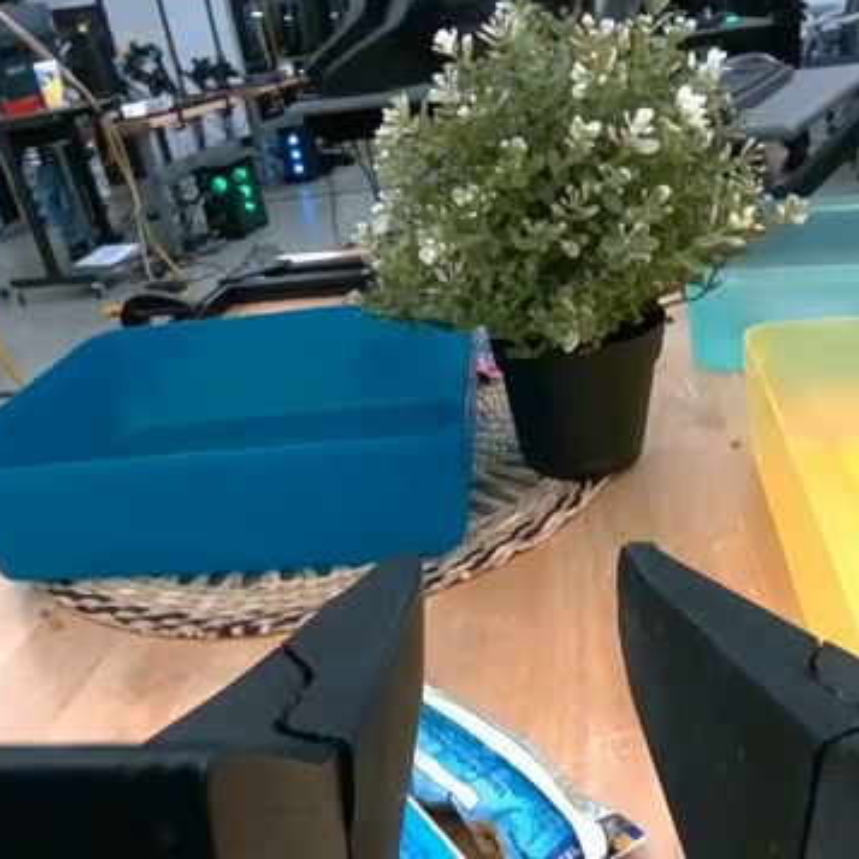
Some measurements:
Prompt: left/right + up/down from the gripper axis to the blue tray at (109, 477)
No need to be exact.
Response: 16 cm left / 8 cm down.

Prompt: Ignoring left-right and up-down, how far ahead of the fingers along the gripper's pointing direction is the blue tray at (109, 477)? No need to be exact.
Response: ~22 cm.

